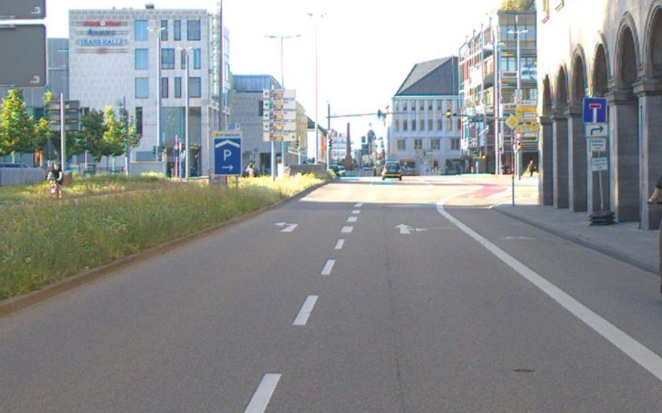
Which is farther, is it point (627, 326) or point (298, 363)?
point (627, 326)

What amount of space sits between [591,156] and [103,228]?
19.6 meters

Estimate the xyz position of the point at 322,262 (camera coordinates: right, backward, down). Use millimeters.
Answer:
(-127, -21021, 852)

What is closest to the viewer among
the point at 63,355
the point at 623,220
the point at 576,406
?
the point at 576,406

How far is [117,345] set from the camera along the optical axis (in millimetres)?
11142

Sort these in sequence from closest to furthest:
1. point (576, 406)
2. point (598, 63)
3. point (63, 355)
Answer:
point (576, 406), point (63, 355), point (598, 63)

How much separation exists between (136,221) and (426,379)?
13106 millimetres

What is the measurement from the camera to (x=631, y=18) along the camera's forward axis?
29.7 meters

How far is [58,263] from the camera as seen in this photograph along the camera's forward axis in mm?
15919

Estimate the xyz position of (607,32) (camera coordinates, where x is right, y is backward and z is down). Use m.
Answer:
(7.10, -32.88, -4.26)

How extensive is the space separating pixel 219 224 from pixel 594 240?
9339mm

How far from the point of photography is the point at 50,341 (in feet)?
37.0

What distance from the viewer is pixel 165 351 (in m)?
10.8

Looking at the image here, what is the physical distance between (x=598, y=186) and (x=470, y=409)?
92.2ft

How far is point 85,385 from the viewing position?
9119 millimetres

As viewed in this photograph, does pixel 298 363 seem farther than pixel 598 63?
No

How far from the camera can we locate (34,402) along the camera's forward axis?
841cm

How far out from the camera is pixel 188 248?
76.7ft

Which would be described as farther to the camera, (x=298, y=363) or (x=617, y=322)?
(x=617, y=322)

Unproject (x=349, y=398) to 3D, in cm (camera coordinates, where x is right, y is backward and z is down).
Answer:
(13, -864, 121)

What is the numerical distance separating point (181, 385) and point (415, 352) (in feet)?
7.90

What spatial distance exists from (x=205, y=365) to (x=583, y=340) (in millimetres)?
3595

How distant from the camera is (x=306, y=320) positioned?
1294 cm
